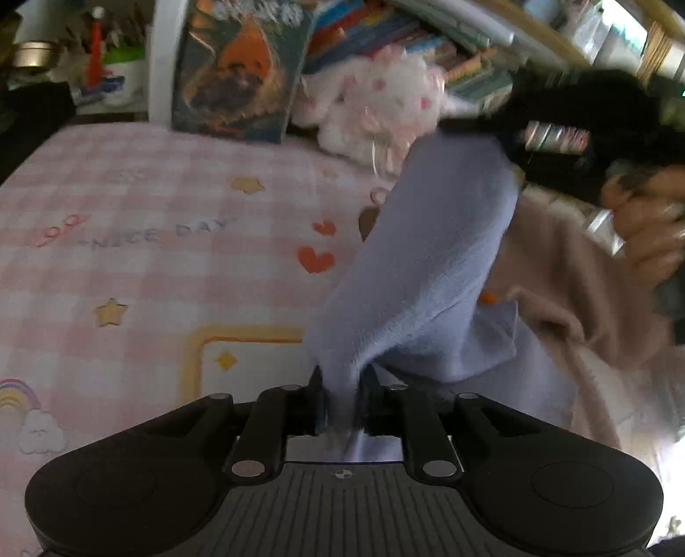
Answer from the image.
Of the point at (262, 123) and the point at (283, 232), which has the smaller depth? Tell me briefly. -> Looks like the point at (283, 232).
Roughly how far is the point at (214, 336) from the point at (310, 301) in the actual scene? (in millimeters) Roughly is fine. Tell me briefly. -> approx 88 millimeters
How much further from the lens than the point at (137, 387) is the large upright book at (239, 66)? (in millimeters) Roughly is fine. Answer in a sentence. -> The large upright book at (239, 66) is farther by 170 millimeters.
